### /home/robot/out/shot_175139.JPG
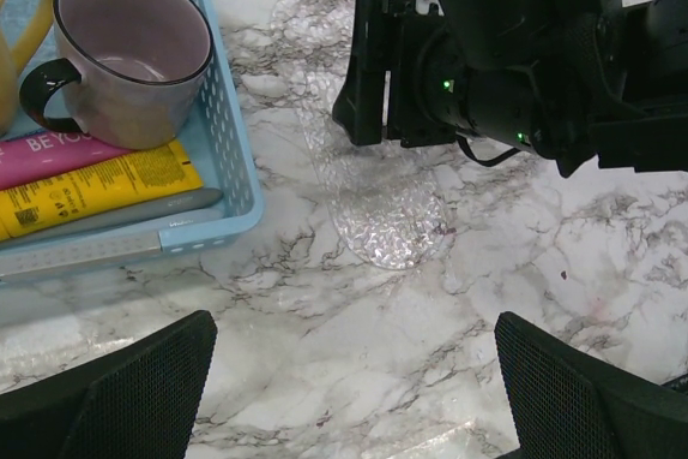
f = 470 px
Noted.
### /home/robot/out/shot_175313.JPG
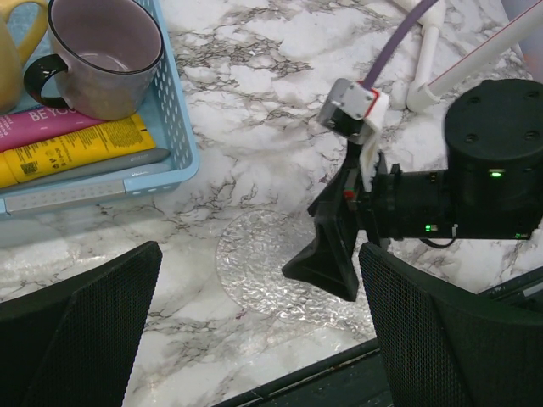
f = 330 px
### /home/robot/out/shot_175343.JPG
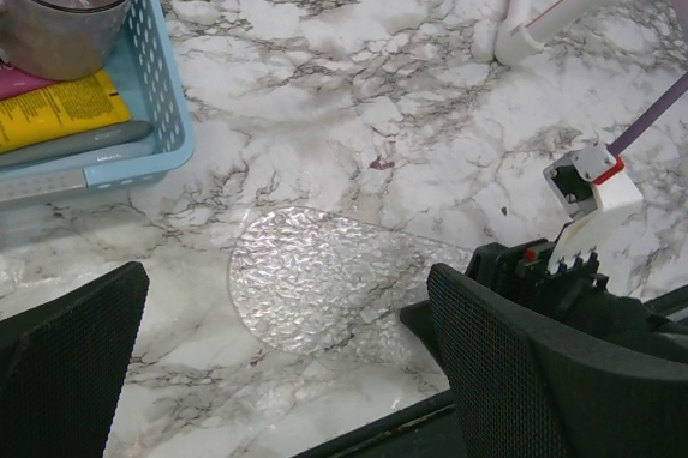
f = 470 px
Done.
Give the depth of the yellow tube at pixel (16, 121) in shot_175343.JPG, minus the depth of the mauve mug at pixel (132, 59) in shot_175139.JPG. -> -0.054 m.
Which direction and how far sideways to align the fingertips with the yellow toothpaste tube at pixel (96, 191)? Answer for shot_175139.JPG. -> Left 0.184 m.
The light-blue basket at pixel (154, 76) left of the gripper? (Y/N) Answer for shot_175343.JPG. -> Y.
